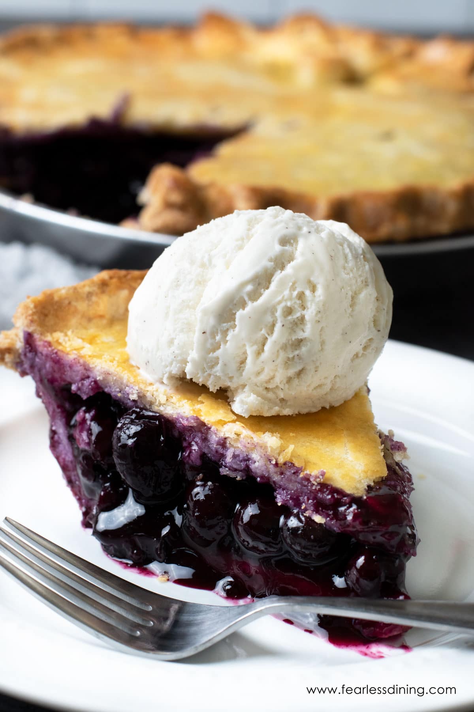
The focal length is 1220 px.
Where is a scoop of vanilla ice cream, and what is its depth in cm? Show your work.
Pixel: (264, 312)
Edges: (129, 314), (389, 309)
Size in pixels = √((389 - 129)² + (314 - 309)²) = 260 px
True size ≈ 5.0 cm
Depth = focal length · true size / size in pixels = 1220 · 5.0 / 260 = 23.5 cm
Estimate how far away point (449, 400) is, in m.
0.286
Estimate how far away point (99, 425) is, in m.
0.253
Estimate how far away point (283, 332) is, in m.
0.231
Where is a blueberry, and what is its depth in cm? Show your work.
Pixel: (148, 456)
Edges: (133, 409), (163, 501)
Size in pixels = √((163 - 133)² + (501 - 409)²) = 97 px
True size ≈ 1.9 cm
Depth = focal length · true size / size in pixels = 1220 · 1.9 / 97 = 23.9 cm
